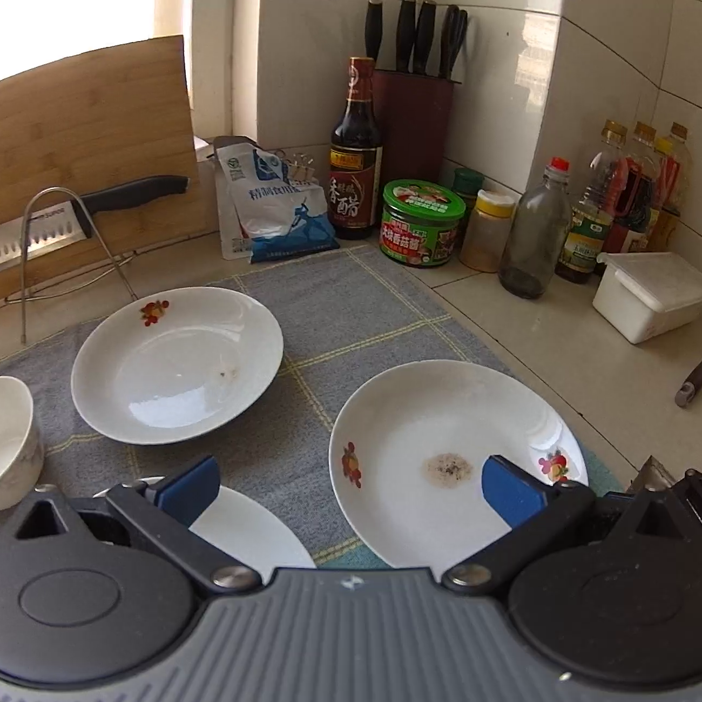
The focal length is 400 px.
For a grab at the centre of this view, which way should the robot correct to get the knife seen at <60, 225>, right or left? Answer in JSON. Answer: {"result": "left"}
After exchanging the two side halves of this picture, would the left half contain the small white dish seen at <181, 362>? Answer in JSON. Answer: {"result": "no"}
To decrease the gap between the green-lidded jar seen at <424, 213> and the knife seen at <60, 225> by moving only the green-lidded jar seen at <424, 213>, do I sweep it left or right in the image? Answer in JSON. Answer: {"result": "left"}
